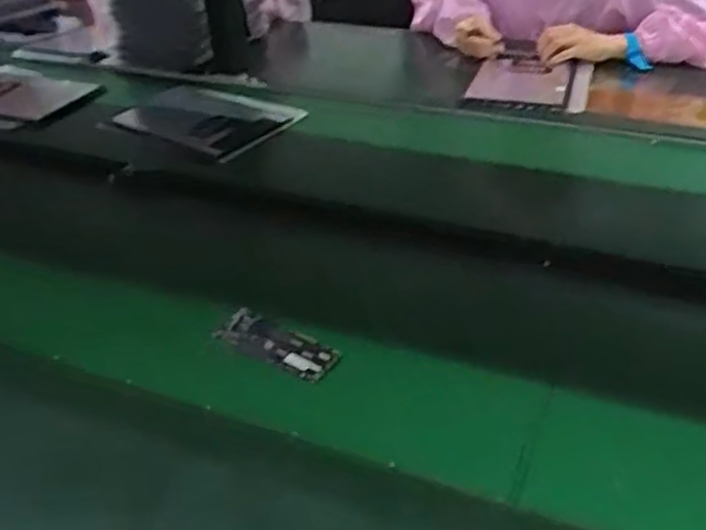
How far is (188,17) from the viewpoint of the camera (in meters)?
1.181

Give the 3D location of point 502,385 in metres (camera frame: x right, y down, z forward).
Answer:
(0.124, 0.099, 0.586)

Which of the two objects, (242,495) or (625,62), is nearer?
(242,495)

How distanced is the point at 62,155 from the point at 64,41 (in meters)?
0.541

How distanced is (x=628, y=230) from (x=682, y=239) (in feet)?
0.202

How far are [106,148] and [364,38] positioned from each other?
0.677 meters

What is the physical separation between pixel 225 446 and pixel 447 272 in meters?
0.320

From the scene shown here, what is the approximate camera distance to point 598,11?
1.300 metres

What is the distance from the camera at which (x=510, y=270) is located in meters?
0.752

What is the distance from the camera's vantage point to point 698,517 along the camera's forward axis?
466mm

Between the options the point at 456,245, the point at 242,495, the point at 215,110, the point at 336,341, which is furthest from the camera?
the point at 215,110

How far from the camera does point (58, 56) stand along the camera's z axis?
1.371 metres

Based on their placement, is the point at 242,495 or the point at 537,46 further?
the point at 537,46

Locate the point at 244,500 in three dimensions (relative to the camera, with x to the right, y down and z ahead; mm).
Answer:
(-78, 169, 513)

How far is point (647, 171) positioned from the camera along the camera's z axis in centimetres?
88.5

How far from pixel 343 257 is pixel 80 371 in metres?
0.306

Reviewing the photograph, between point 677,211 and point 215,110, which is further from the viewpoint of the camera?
point 215,110

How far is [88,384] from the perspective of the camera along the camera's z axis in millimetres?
620

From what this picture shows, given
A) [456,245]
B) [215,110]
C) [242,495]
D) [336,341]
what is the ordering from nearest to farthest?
[242,495], [336,341], [456,245], [215,110]

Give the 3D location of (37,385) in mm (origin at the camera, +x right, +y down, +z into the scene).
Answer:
(-272, 104, 624)

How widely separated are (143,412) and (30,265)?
1.056ft

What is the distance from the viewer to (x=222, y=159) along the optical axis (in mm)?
972

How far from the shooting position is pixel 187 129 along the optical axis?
1.050 meters
